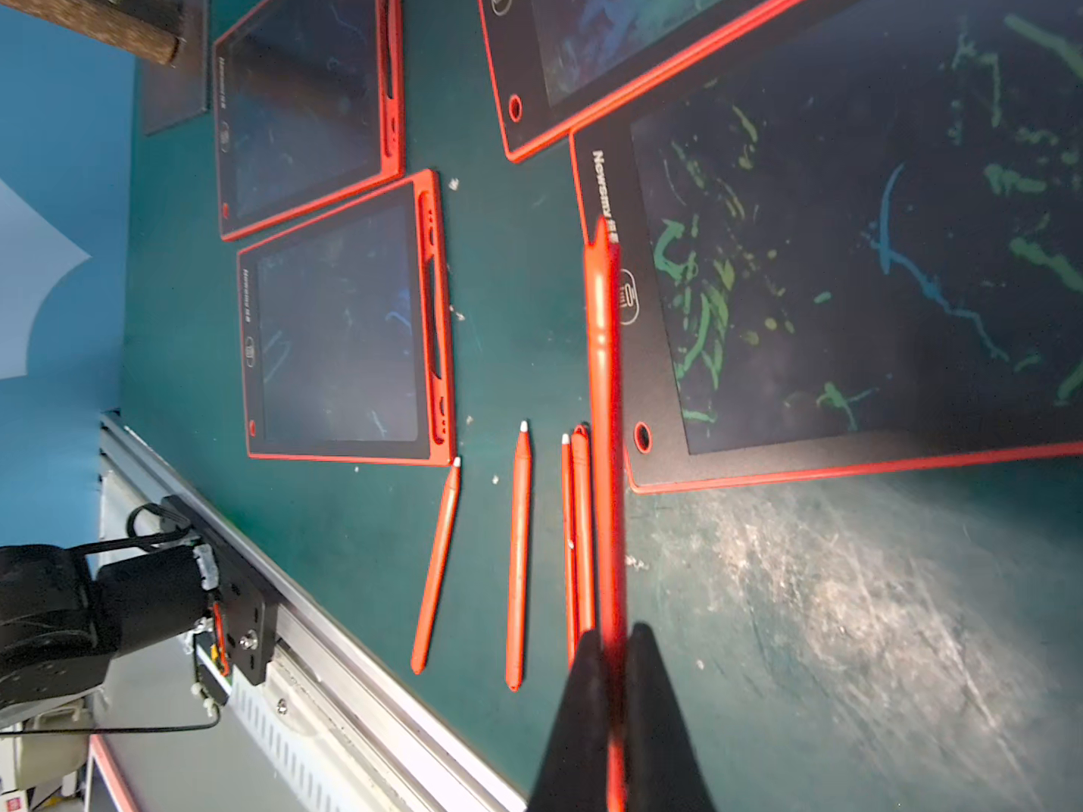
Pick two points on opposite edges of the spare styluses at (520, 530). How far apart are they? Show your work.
True size ≈ 12.0 cm
Edge pixels: (513, 690), (525, 420)
Size in the image = √((525 - 513)² + (690 - 420)²) = 270 px
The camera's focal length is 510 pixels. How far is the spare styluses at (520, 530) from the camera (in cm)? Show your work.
Depth = focal length · true size / size in the image = 510 · 12.0 / 270 = 22.7 cm
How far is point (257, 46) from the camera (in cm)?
36.8
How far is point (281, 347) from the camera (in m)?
0.359
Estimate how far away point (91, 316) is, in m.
0.543
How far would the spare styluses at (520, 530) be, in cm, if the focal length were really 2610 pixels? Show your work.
Depth = focal length · true size / size in the image = 2610 · 12.0 / 270 = 116.0 cm
